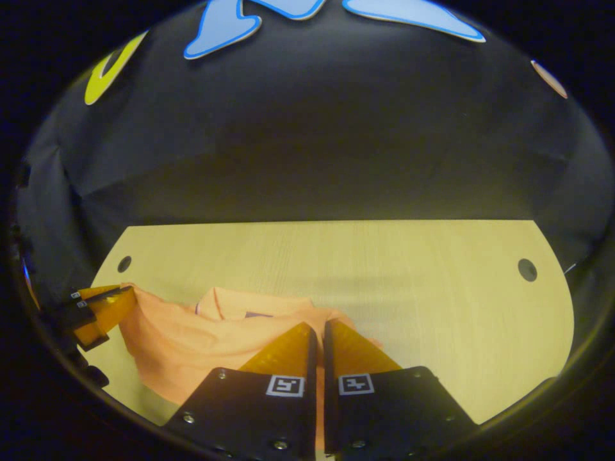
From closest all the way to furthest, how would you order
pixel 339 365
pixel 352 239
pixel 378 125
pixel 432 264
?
pixel 339 365 → pixel 378 125 → pixel 432 264 → pixel 352 239

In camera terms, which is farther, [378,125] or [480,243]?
[480,243]

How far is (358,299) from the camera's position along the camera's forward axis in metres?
0.248

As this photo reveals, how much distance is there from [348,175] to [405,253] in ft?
0.532

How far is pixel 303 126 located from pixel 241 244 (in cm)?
25.0

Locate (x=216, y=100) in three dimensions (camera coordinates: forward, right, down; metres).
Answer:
(0.200, -0.123, -0.196)

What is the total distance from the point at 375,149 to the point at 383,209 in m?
0.127

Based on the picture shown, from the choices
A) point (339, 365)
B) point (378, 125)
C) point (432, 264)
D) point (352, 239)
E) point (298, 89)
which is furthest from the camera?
point (352, 239)

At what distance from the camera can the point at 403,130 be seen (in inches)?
8.24

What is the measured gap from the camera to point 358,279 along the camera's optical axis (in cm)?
27.3

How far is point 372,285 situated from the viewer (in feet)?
0.855

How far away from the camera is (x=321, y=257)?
31.5cm

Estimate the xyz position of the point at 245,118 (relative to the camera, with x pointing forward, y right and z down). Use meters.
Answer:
(0.222, -0.084, -0.167)

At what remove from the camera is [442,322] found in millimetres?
193

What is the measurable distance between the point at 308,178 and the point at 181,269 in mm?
298

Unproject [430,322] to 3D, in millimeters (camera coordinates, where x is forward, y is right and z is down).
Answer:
(199, 154, 131)

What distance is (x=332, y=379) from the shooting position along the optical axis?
0.068 m

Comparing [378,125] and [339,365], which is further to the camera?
[378,125]

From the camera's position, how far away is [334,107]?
7.92 inches

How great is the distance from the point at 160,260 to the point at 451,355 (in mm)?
543

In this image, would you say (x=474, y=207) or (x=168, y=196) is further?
(x=168, y=196)

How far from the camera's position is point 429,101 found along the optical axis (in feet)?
0.544

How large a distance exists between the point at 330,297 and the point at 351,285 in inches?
1.39
